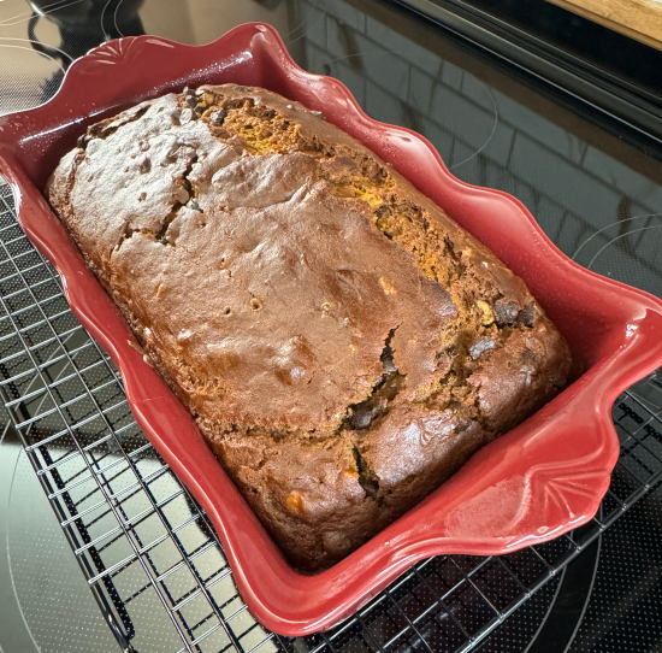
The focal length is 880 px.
**Question:** How far away from the viewer does the point at (565, 501) sit?
**Answer:** 11.5 inches

**Question:** Camera-to-baked bread loaf @ (306, 309) range?
**Answer:** 13.4 inches

**Question:** Checking: how far is the baked bread loaf @ (306, 309) from the point at (565, 501)?
**Answer:** 4.7 inches

**Question:** Give the depth of the point at (300, 209) relative to the camera.
**Answer:** 14.1 inches

**Question:** What is the true 3D distance from the point at (300, 209) to the point at (284, 398)?
**Answer:** 3.1 inches

**Question:** What is the distance between the camera and the point at (284, 398)?
**Answer:** 13.1 inches

**Question:** How far is the point at (307, 378) from where the picture was taken?
**Answer:** 13.1 inches

